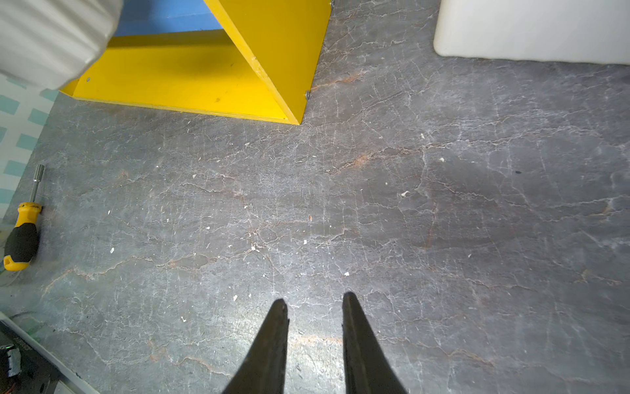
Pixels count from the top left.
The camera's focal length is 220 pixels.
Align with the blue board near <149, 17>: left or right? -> Left.
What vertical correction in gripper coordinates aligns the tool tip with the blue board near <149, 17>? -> Up 12.6 cm.
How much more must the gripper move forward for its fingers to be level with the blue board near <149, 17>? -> 15.8 cm.
